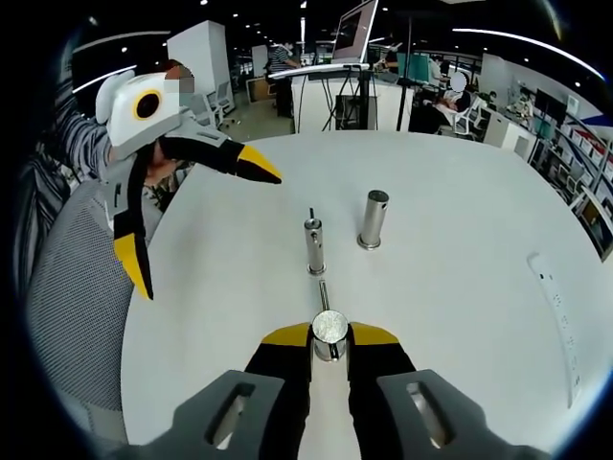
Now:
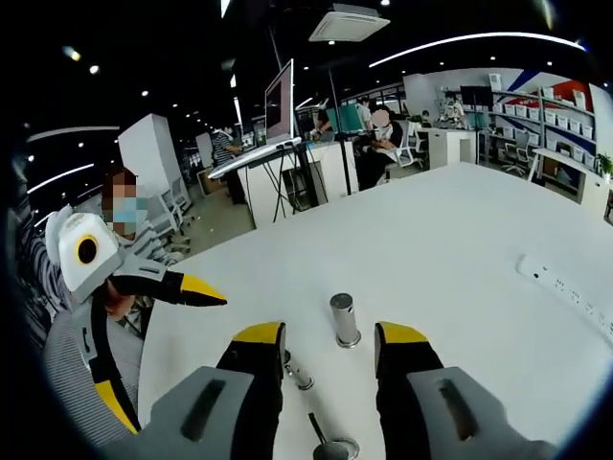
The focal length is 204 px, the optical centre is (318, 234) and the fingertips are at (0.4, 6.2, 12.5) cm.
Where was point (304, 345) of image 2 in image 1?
[327, 233]
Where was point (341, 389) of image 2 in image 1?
[348, 284]
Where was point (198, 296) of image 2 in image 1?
[254, 168]
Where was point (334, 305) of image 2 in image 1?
[371, 198]
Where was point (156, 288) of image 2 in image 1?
[210, 154]
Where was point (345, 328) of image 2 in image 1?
[370, 229]
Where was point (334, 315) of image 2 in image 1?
[367, 209]
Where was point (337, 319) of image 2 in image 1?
[368, 214]
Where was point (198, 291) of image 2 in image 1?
[256, 163]
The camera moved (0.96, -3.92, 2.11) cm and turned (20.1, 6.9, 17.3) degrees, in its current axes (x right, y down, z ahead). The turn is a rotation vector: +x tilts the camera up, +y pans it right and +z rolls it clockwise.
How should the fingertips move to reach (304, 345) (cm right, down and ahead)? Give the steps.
In image 1: (327, 233)
Lens distortion: too large to triangulate
Depth by eye ≈ 19.7 cm
Right of the camera ≈ -1.6 cm
Down from the camera ≈ 12.1 cm
From the fingertips = (right, down, depth) − fingertips = (-1.6, 12.1, 19.7) − (0.4, 6.2, 12.5) = (-2.0, 5.9, 7.2) cm
Is that point where the fingertips would close? no
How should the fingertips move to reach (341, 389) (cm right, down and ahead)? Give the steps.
In image 1: (348, 284)
Lens distortion: too large to triangulate
Depth by eye ≈ 14.5 cm
Right of the camera ≈ 2.1 cm
Down from the camera ≈ 14.2 cm
From the fingertips = (right, down, depth) − fingertips = (2.1, 14.2, 14.5) − (0.4, 6.2, 12.5) = (1.7, 8.0, 2.0) cm
Is that point where the fingertips would close? no
